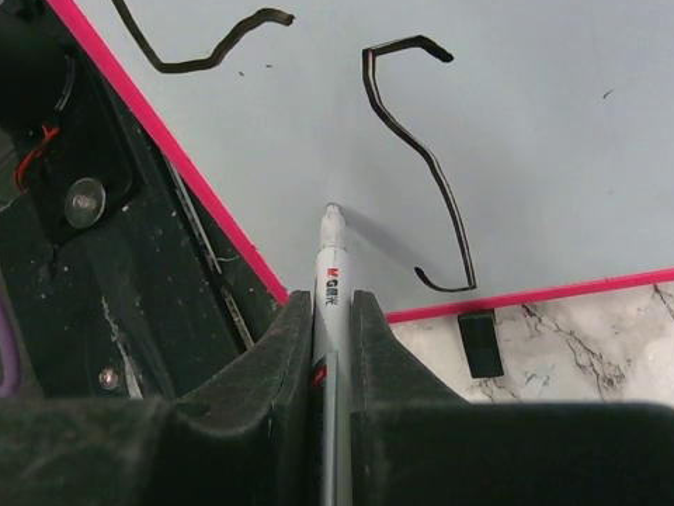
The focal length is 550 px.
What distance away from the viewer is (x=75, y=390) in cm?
31.2

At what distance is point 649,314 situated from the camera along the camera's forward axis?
212 mm

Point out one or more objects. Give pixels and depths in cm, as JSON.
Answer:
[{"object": "lone stroke", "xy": [427, 153], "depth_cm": 16.5}, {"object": "grey marker", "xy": [330, 260], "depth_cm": 15.7}]

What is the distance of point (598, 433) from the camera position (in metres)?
0.03

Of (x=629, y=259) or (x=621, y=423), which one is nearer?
(x=621, y=423)

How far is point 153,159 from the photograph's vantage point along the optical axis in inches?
12.28

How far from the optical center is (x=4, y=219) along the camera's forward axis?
13.81 inches

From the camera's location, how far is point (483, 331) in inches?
8.15

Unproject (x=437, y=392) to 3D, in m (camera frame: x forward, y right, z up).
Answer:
(0.082, 0.015, -0.021)

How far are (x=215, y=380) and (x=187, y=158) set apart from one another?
0.344 feet

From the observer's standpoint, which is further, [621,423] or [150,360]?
[150,360]

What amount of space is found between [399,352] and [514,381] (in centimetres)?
14.7

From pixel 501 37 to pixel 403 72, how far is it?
0.087 ft

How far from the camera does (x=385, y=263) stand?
0.674 feet

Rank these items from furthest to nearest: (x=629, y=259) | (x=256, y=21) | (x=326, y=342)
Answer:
(x=629, y=259) → (x=256, y=21) → (x=326, y=342)

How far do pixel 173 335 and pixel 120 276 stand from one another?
4.9 centimetres

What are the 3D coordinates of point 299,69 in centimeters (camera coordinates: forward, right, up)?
(14.9, -1.0, 5.0)

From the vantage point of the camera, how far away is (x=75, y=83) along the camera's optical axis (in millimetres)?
327
